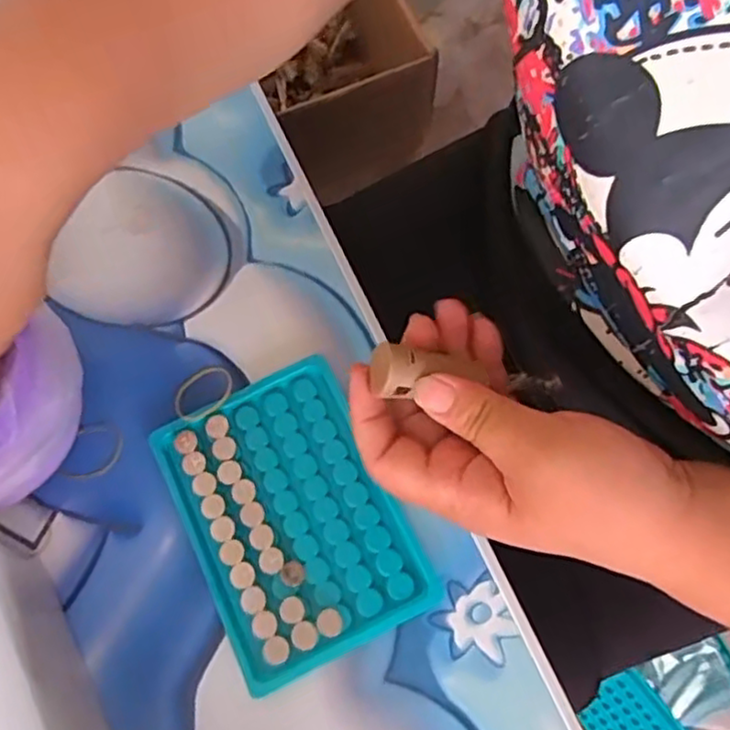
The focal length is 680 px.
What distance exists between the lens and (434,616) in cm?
30.8

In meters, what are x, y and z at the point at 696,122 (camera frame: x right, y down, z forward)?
(0.105, -0.077, 0.214)

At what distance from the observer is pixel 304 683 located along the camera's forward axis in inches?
11.77

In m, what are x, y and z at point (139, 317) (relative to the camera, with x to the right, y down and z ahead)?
(-0.121, -0.025, 0.363)

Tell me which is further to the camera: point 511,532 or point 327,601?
point 327,601

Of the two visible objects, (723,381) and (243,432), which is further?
(243,432)

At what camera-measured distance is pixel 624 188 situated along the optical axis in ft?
0.76

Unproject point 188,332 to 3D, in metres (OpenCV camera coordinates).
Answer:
(-0.093, -0.017, 0.358)

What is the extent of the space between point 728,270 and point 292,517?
0.21 m

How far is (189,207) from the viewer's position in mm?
384

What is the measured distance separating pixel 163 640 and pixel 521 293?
29.1 cm

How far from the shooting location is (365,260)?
45.7cm

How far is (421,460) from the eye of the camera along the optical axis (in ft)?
0.87

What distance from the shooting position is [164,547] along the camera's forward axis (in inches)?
12.63

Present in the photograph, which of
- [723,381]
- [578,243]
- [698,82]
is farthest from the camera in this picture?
[578,243]

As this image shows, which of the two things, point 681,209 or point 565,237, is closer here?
point 681,209

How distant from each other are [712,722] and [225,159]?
637 millimetres

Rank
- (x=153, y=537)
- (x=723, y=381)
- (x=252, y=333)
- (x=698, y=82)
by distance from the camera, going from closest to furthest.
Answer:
(x=698, y=82), (x=723, y=381), (x=153, y=537), (x=252, y=333)

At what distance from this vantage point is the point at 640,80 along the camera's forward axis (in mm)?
217

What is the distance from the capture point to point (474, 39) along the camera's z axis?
904mm

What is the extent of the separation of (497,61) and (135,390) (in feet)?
2.53

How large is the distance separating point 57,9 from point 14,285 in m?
0.09

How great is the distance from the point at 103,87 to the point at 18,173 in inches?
1.59
